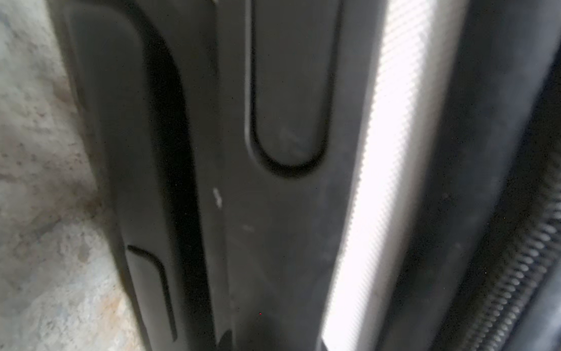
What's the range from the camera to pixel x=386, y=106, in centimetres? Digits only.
6.6

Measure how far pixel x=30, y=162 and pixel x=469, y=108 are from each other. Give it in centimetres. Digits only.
9.4

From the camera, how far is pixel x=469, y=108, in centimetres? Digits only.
6.5

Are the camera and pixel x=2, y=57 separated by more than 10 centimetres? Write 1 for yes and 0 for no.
0

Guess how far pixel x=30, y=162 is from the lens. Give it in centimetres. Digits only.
7.5

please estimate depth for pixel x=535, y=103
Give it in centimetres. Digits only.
6.3

